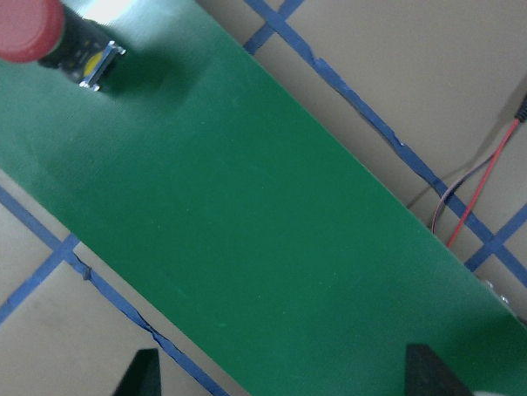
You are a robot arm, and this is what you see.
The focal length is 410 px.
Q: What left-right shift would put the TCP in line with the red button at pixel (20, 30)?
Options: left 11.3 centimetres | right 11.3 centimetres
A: left 11.3 centimetres
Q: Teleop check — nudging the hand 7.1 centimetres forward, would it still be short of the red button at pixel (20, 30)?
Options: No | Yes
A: No
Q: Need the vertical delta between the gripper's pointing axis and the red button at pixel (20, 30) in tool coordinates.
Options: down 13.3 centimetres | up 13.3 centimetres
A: up 13.3 centimetres
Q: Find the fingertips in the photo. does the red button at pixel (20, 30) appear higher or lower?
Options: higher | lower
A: higher
